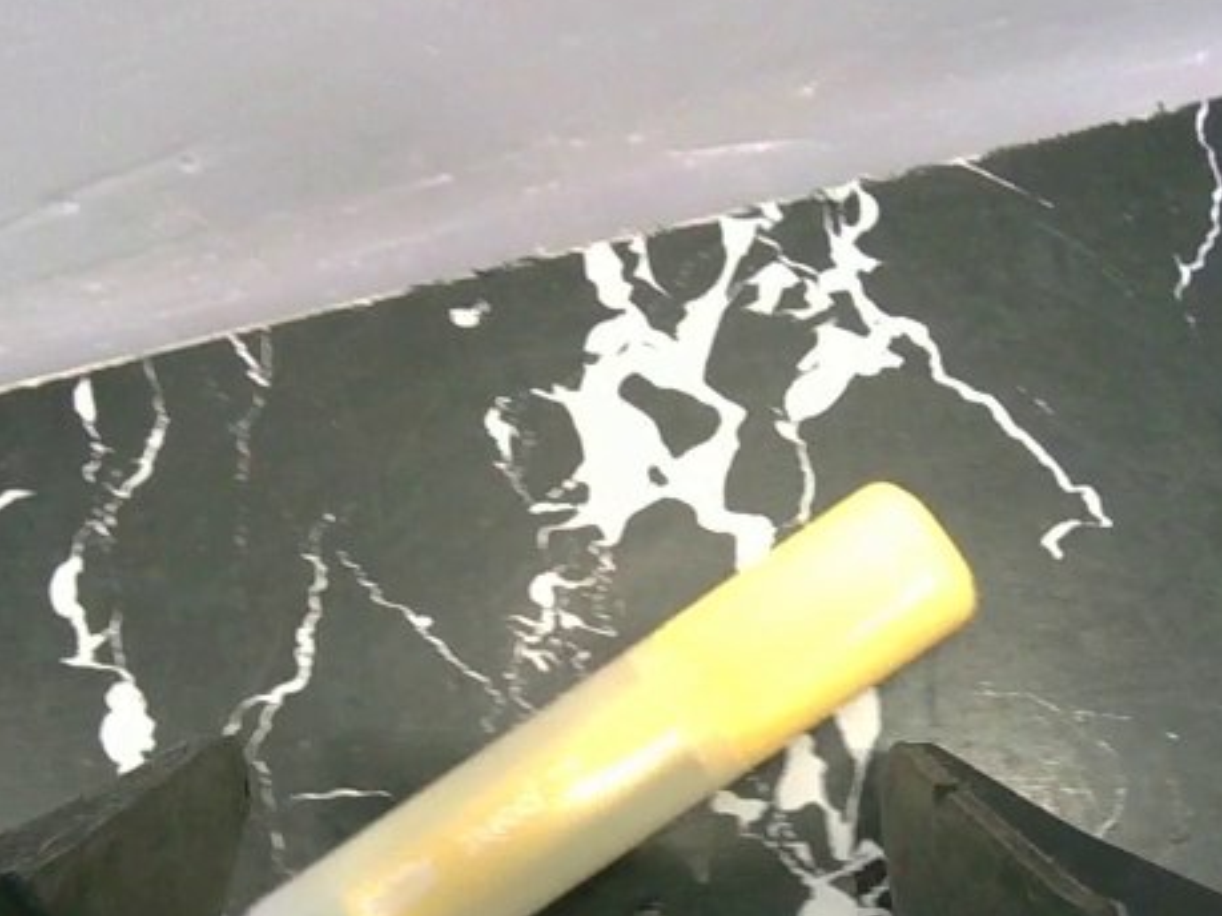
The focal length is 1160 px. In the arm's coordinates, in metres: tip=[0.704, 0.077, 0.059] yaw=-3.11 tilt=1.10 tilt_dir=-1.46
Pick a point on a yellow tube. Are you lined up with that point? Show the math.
Yellow tube: pixel (850, 600)
Spot straight below the gripper: (573, 779)
Error right in the picture: about 0.040 m
Error up in the picture: about 0.024 m
Picture right, in the arm's axes = (cos(yaw), sin(yaw)) = (cos(-3.11), sin(-3.11)) = (-1.000, -0.032)
Picture up, in the arm's axes = (-sin(yaw), cos(yaw)) = (0.032, -1.000)
Move = error right * picture right + error up * picture up = 0.040 * (-1.000, -0.032) + 0.024 * (0.032, -1.000) = (-0.039, -0.025) m
New position = tip + move = (0.704, 0.077) + (-0.039, -0.025) = (0.665, 0.052) m
Distance to move = sqrt((-0.039)^2 + (-0.025)^2) = 0.046 m
Lined up (within 0.02 m)? 0.046 >= 0.02, so no
